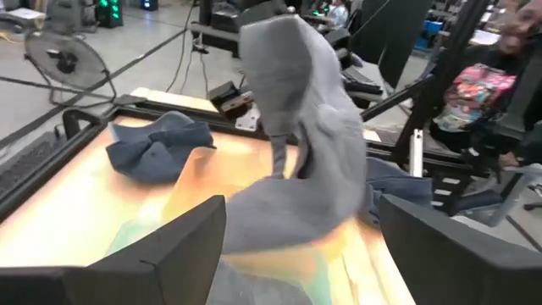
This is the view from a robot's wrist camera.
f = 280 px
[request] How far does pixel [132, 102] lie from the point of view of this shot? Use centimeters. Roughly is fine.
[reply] Pixel [132, 102] has a depth from the camera of 68 cm.
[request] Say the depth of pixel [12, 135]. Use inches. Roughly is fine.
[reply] In camera coordinates, pixel [12, 135] has a depth of 71 in.
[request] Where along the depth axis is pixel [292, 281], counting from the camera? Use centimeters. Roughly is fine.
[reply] Looking through the camera, pixel [292, 281] is about 33 cm away.
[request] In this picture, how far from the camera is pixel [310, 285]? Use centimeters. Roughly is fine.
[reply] From the lens, pixel [310, 285] is about 34 cm away.
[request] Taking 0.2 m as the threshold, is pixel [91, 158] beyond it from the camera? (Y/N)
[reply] Y
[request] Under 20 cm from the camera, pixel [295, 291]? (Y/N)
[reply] N
